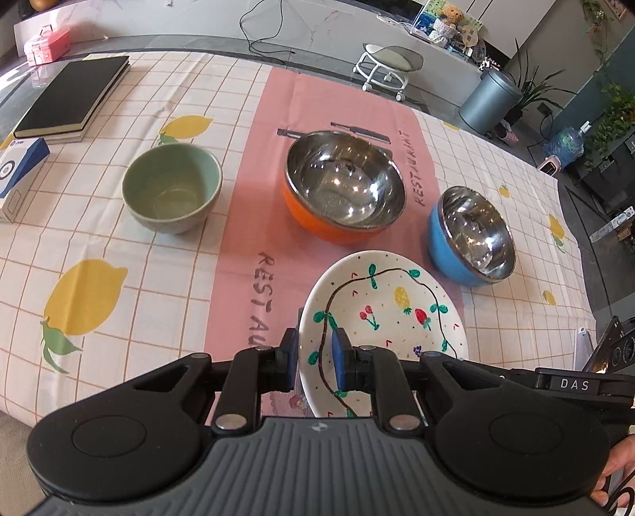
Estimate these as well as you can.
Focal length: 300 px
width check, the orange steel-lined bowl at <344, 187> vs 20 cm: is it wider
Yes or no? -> no
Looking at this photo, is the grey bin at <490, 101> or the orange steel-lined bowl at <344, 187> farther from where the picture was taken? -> the grey bin
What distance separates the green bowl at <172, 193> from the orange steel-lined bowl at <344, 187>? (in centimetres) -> 18.7 cm
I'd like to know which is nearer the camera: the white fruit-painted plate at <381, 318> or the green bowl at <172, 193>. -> the white fruit-painted plate
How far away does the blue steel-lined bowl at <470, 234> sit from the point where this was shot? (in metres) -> 0.345 m
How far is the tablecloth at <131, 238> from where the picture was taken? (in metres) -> 0.257 m
